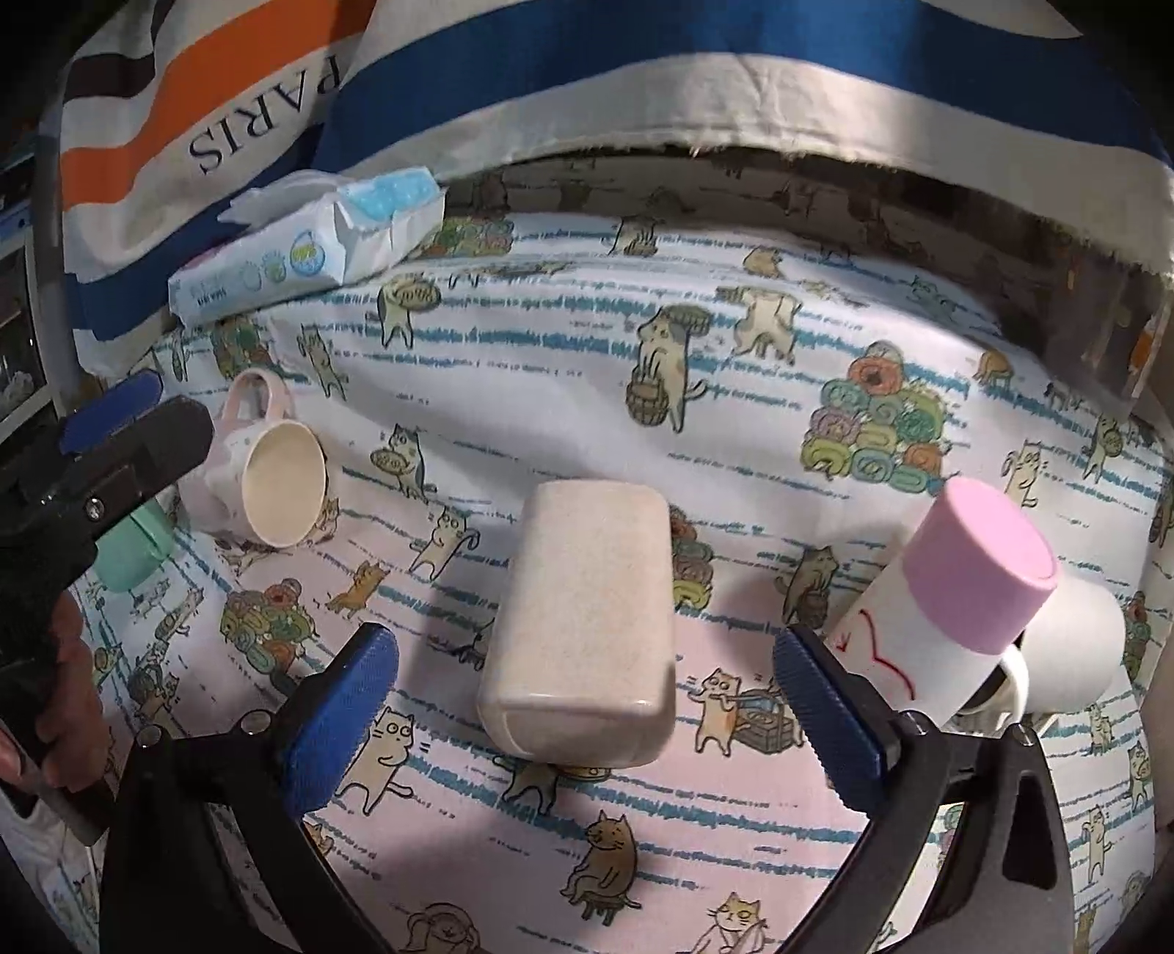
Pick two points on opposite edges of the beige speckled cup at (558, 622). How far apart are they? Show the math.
True size: about 6.0 cm
Edges: (495, 621), (674, 626)
Size in pixels = sqrt((674 - 495)^2 + (626 - 621)^2) = 179 px
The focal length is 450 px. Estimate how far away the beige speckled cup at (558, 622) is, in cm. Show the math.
Depth = focal length * true size / size in pixels = 450 * 6.0 / 179 = 15.1 cm
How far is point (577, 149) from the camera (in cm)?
18.7
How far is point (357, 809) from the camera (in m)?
0.132
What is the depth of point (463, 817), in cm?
13.7
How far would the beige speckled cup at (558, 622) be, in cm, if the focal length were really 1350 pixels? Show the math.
Depth = focal length * true size / size in pixels = 1350 * 6.0 / 179 = 45.3 cm
